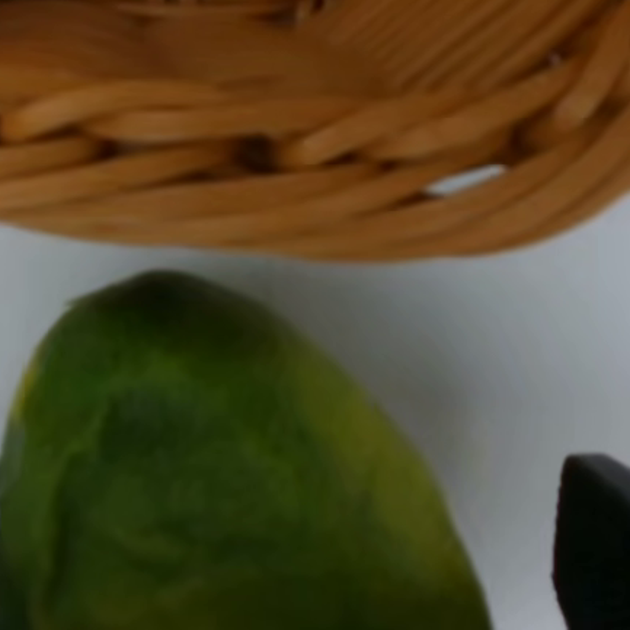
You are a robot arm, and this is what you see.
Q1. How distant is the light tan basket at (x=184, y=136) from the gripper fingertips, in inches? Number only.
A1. 2.4

